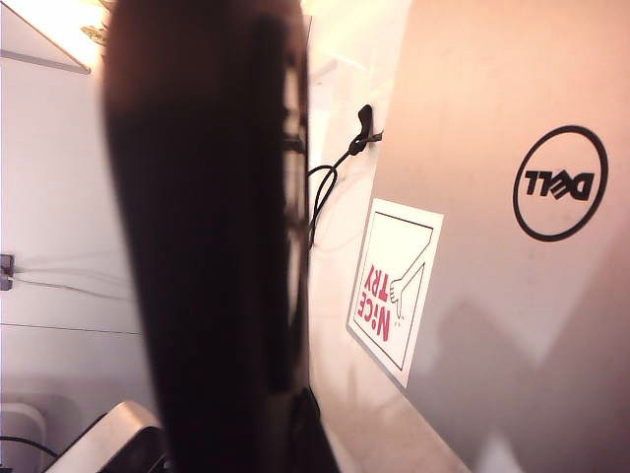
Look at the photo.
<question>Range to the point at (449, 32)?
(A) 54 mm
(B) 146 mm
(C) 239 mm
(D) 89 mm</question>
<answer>(C) 239 mm</answer>
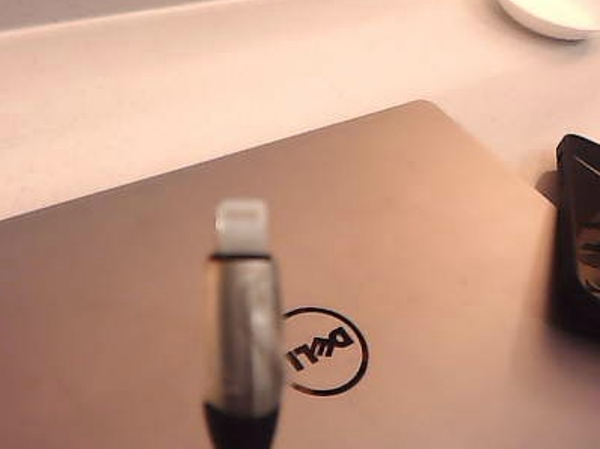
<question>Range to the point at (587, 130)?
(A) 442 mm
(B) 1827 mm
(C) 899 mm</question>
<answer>(A) 442 mm</answer>
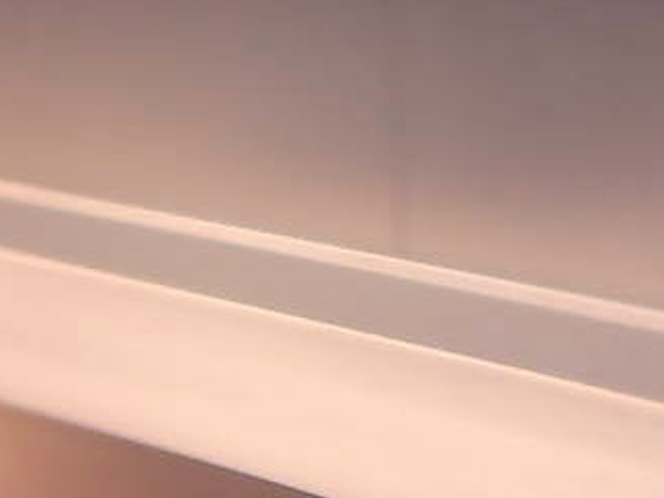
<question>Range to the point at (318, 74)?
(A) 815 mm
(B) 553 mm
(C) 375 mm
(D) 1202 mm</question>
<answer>(B) 553 mm</answer>
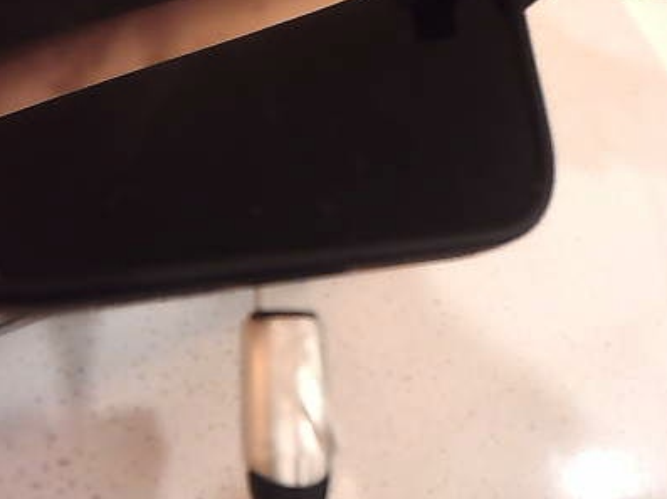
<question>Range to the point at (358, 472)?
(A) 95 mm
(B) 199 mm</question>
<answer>(B) 199 mm</answer>
